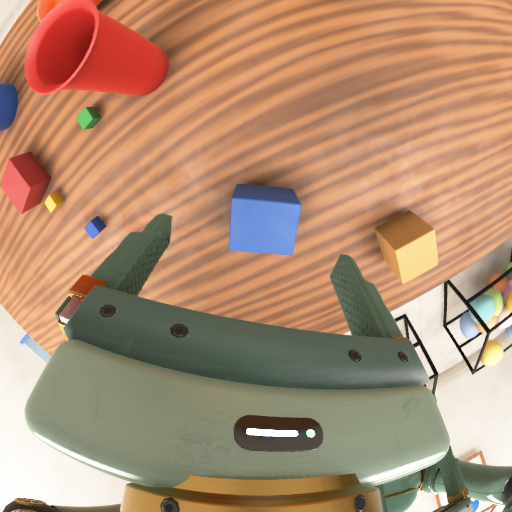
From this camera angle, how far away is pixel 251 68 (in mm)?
207

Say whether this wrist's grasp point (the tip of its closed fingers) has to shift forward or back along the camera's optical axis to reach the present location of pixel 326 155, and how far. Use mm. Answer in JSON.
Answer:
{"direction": "forward", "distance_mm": 105}

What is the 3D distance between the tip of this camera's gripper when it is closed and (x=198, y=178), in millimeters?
166

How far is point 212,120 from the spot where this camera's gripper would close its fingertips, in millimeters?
178

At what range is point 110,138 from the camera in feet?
0.796

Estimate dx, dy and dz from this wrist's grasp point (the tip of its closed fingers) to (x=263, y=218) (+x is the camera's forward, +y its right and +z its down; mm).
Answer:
(85, 7, -32)

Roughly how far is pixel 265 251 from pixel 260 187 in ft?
0.247

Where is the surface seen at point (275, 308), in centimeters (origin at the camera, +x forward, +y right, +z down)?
(38.0, 3.1, 8.5)

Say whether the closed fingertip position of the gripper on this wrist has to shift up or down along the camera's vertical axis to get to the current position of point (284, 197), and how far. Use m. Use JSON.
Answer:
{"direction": "up", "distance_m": 0.055}

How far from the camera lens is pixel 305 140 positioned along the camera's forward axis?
250mm

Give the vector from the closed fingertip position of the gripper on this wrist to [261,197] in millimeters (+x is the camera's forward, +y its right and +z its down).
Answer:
(82, 5, -53)

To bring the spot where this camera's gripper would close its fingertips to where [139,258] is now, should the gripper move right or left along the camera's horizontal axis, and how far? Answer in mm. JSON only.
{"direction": "left", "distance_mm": 52}

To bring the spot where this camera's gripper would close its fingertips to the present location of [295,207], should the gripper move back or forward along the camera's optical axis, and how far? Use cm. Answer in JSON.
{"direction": "forward", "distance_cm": 7.8}

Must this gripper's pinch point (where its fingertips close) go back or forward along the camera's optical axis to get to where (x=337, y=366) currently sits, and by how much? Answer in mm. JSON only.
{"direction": "back", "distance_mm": 94}

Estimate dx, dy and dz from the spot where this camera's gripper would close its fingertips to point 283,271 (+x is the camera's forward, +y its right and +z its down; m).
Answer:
(0.190, 0.039, 0.028)

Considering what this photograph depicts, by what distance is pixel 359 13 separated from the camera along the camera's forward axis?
0.158 meters

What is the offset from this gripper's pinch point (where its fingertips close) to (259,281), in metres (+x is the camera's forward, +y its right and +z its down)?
(0.200, 0.005, 0.043)

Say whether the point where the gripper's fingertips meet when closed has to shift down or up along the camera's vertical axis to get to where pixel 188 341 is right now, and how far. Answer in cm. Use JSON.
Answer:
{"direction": "down", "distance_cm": 2.6}

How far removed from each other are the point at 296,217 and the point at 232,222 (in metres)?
0.065

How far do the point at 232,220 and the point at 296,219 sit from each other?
0.064m
